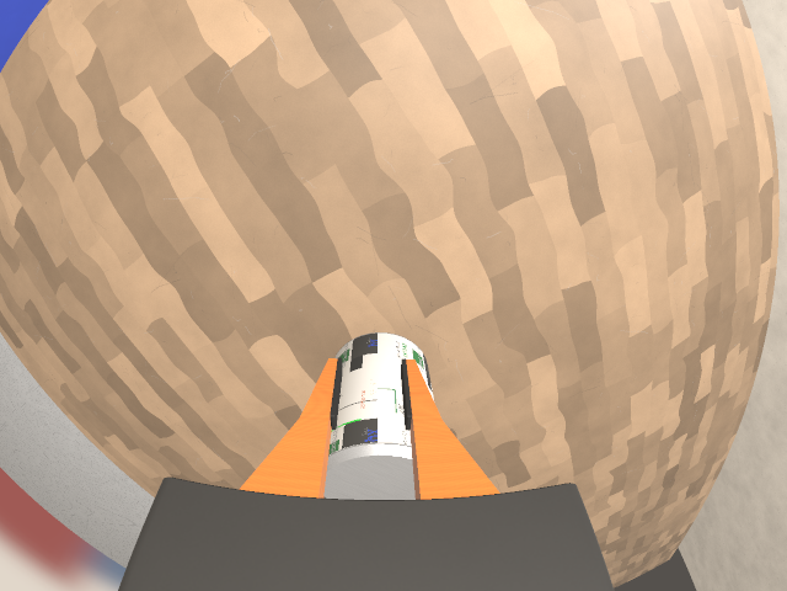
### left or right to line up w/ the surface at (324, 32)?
Left.

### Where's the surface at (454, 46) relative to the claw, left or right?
Right.

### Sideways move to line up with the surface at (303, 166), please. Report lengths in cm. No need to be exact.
Left by 4 centimetres.

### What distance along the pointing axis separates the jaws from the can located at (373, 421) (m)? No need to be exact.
0.01 metres.

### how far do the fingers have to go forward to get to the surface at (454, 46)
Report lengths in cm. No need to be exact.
11 centimetres.

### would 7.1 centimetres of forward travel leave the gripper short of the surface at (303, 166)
Yep.

